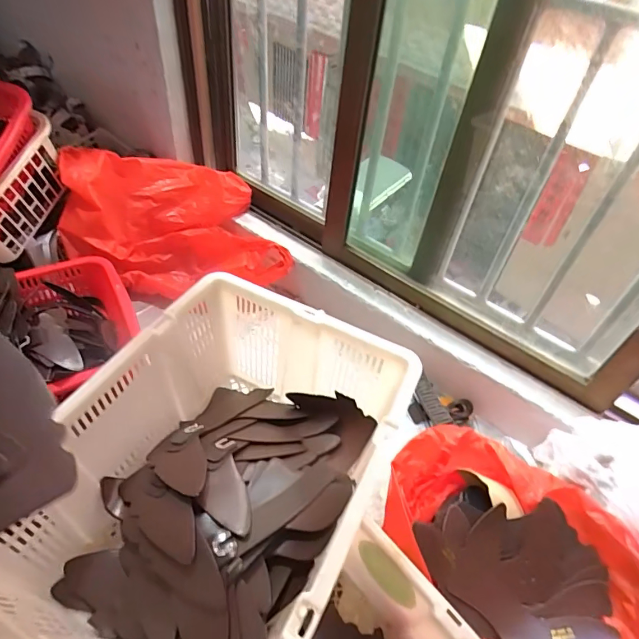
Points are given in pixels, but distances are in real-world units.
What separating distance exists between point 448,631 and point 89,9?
1274 millimetres

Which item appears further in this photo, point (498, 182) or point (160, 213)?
point (160, 213)

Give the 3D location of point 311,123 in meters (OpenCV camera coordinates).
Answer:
(-0.015, -0.384, 0.858)

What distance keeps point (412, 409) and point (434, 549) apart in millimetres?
279

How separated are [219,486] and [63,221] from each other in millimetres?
716

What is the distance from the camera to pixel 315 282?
3.053 feet

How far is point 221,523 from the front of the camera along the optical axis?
44.0 centimetres

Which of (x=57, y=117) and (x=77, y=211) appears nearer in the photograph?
(x=77, y=211)

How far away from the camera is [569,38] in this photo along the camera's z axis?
52.6 cm

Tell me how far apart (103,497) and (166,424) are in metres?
0.113

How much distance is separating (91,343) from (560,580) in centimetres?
79.3

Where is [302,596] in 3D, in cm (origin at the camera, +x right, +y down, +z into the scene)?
(-1.3, 20.8, 32.8)

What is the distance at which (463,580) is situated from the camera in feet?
1.895

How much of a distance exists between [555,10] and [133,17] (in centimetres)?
77.2

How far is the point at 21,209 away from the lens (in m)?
0.828

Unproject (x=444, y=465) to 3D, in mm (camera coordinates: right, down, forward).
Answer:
(187, 218, 652)

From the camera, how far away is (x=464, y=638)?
0.461 m

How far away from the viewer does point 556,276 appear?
0.789 m

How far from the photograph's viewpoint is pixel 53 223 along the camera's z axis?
0.914 meters

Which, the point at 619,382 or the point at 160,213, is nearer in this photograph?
the point at 619,382

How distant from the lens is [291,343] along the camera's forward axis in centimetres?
56.4

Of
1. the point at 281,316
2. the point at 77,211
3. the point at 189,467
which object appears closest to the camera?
the point at 189,467

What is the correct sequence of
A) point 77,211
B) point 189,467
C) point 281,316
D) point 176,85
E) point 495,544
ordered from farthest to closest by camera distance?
1. point 176,85
2. point 77,211
3. point 495,544
4. point 281,316
5. point 189,467
